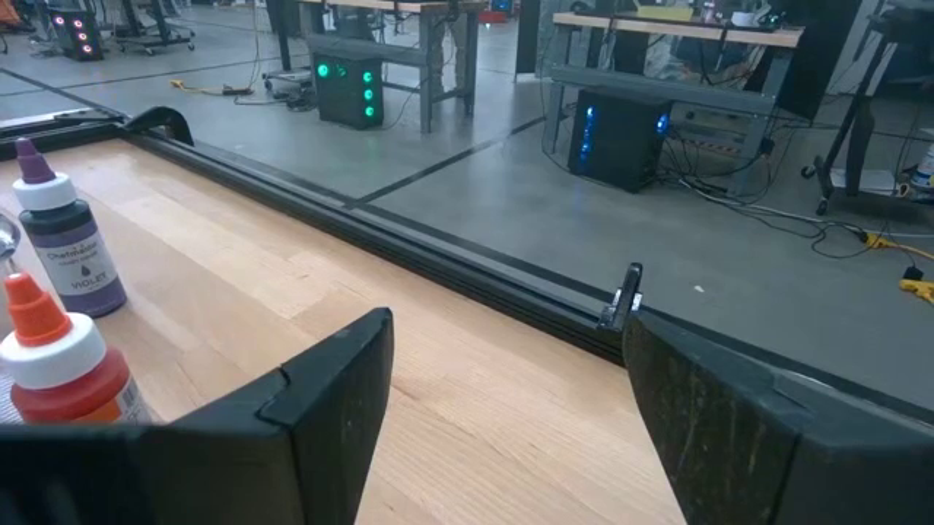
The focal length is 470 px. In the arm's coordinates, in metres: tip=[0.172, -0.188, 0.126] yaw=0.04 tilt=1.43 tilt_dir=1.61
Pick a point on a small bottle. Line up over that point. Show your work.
Small bottle: pixel (56, 218)
Going straight down, the gripper lands: below the image
Offset right in the image ≈ -0.263 m
Offset up in the image ≈ 0.177 m
Image right, in the arm's axes = (cos(yaw), sin(yaw)) = (cos(0.04), sin(0.04)) = (0.999, 0.040)
Image up, in the arm's axes = (-sin(yaw), cos(yaw)) = (-0.040, 0.999)
Move = offset right × image right + offset up × image up = -0.263 × (0.999, 0.040) + 0.177 × (-0.040, 0.999) = (-0.270, 0.166) m
New position = tip + move = (0.172, -0.188) + (-0.270, 0.166) = (-0.098, -0.022) m
Distance to move = √((-0.270)² + 0.166²) = 0.317 m
Lined up already (within 0.02 m)? 0.317 ≥ 0.02, so no
